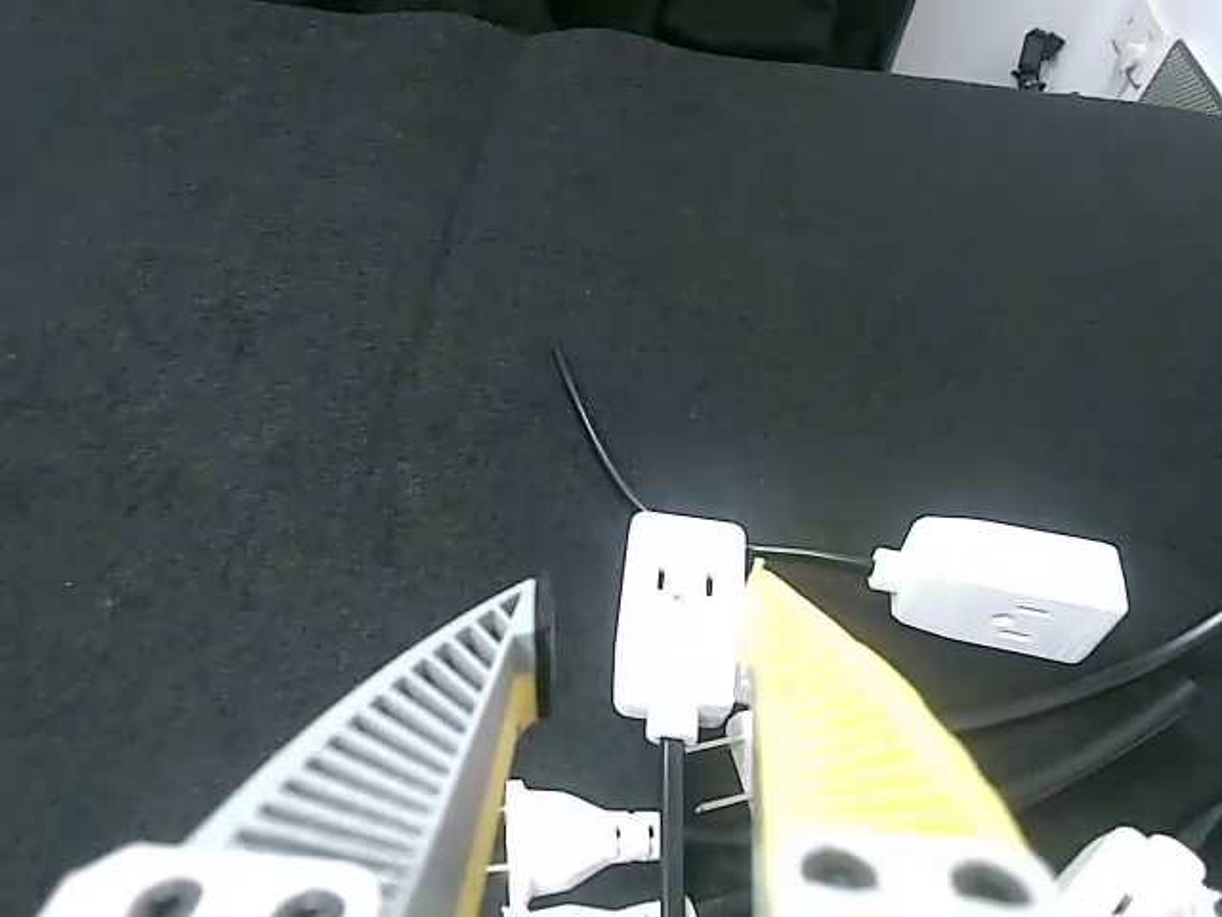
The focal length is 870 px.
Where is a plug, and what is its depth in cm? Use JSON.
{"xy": [974, 581], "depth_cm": 20.8}
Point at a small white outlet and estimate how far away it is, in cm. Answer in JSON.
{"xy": [684, 562], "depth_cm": 21.1}
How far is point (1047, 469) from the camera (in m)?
0.261
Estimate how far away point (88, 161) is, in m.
0.318
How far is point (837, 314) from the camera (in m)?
0.296
